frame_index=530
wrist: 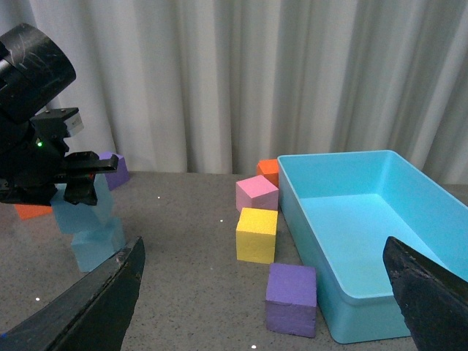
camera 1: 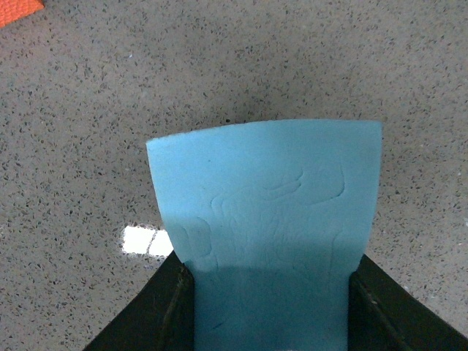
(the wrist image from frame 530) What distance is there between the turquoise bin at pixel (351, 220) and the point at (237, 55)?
The estimated distance from the point at (237, 55) to the turquoise bin at pixel (351, 220) is 408 millimetres.
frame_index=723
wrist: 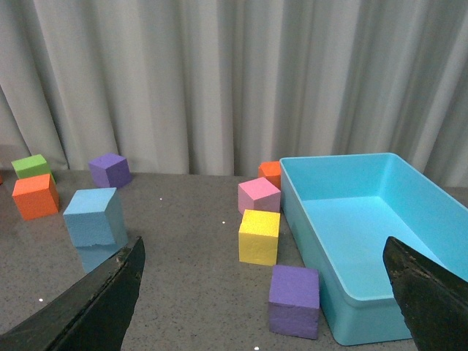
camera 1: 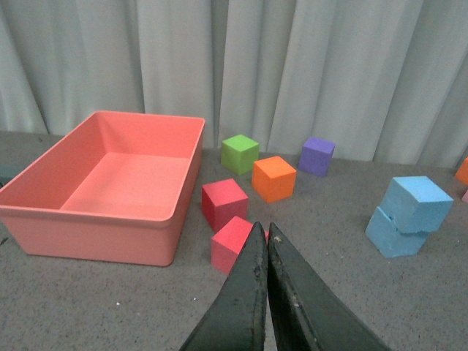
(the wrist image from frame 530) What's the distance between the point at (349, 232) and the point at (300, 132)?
The 3D distance between the point at (349, 232) and the point at (300, 132) comes to 300 millimetres.
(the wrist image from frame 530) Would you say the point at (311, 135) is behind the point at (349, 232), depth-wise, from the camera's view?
yes
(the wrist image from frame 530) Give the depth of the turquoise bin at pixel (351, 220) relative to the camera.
The depth at the turquoise bin at pixel (351, 220) is 542 millimetres.
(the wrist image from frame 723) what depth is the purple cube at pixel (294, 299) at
The purple cube at pixel (294, 299) appears at a camera distance of 334 millimetres.
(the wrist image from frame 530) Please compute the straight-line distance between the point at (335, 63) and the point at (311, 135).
Measured point to point, the point at (335, 63) and the point at (311, 135) are 171 millimetres apart.
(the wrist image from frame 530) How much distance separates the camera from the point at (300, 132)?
The depth of the point at (300, 132) is 721 millimetres.
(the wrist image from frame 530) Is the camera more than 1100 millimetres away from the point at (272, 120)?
no
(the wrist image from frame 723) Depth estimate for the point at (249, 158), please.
The camera is separated from the point at (249, 158) by 734 millimetres.
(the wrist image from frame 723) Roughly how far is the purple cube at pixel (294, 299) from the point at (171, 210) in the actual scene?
Taking depth into account, the purple cube at pixel (294, 299) and the point at (171, 210) are 328 millimetres apart.
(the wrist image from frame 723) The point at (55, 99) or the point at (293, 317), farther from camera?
When the point at (55, 99) and the point at (293, 317) are compared by camera distance, the farther is the point at (55, 99).
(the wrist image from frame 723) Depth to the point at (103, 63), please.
The camera sees the point at (103, 63) at a depth of 609 millimetres.
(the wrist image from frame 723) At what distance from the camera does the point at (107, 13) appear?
The z-distance from the camera to the point at (107, 13) is 563 millimetres.
